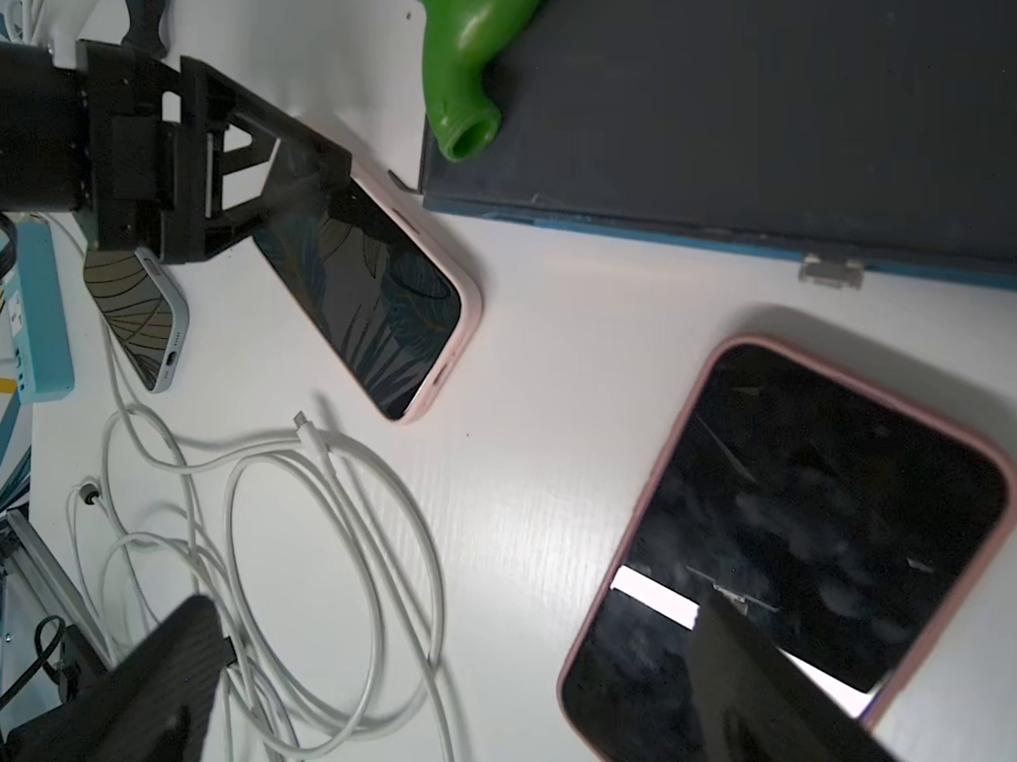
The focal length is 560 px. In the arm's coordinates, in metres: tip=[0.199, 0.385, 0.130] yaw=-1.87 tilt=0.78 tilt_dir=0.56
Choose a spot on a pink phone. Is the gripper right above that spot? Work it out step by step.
Pink phone: pixel (390, 299)
Spot straight below the gripper: (657, 476)
Offset right in the image: about -0.121 m
Offset up in the image: about 0.055 m
Image right, in the arm's axes = (cos(yaw), sin(yaw)) = (cos(-1.87), sin(-1.87)) = (-0.295, -0.956)
Image up, in the arm's axes = (-sin(yaw), cos(yaw)) = (0.956, -0.295)
Move = offset right * image right + offset up * image up = -0.121 * (-0.295, -0.956) + 0.055 * (0.956, -0.295) = (0.088, 0.099) m
New position = tip + move = (0.199, 0.385) + (0.088, 0.099) = (0.287, 0.484) m
Length of the move = sqrt(0.088^2 + 0.099^2) = 0.132 m
Lined up (within 0.02 m)? 0.132 >= 0.02, so no
